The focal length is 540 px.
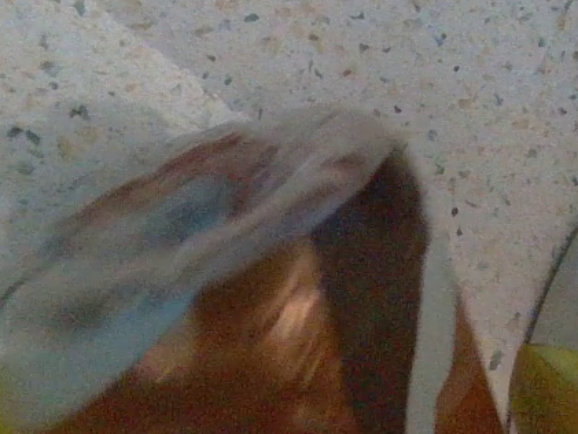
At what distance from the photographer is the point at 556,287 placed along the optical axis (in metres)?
0.14

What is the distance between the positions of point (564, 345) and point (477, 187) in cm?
4.5

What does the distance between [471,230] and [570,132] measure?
4.2cm

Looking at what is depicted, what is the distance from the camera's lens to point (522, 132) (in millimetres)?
136

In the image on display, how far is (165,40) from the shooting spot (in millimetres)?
104

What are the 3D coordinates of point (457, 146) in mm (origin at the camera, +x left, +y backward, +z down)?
(-42, -130, -17)

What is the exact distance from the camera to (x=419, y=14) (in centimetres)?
12.2

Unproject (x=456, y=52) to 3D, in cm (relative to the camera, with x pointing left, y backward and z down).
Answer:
(-4.1, -12.7, -4.0)

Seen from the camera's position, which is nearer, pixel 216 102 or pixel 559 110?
pixel 216 102

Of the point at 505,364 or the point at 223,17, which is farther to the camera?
the point at 505,364

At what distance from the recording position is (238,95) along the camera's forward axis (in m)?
0.11

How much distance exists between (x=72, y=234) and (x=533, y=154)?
0.11m

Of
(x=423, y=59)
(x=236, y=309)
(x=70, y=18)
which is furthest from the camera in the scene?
(x=423, y=59)

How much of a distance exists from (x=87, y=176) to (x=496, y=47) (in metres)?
0.10

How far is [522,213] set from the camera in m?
0.14

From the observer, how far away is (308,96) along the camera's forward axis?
0.377 feet

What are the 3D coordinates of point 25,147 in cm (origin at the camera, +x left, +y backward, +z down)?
(4.8, -9.7, -1.3)

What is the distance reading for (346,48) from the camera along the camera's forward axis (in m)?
0.12

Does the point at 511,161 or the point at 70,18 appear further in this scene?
the point at 511,161

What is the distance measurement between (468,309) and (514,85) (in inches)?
2.30

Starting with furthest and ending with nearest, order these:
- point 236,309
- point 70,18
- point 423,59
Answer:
point 423,59, point 70,18, point 236,309

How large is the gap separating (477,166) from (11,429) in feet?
0.36

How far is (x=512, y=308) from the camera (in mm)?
141
